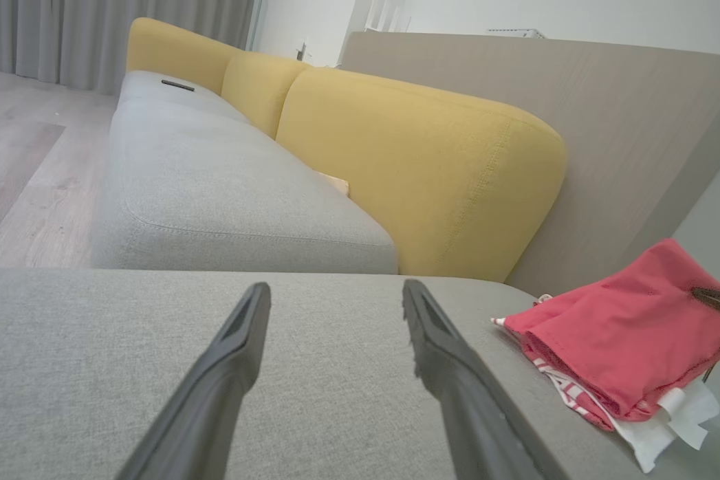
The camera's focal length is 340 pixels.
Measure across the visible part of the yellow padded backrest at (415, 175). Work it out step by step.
True size ≈ 43.0 cm
Edge pixels: (398, 258), (434, 88)
Size in pixels = √((434 - 398)² + (258 - 88)²) = 174 px
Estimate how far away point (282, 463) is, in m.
0.181
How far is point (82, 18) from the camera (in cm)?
252.1
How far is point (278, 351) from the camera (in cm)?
25.7
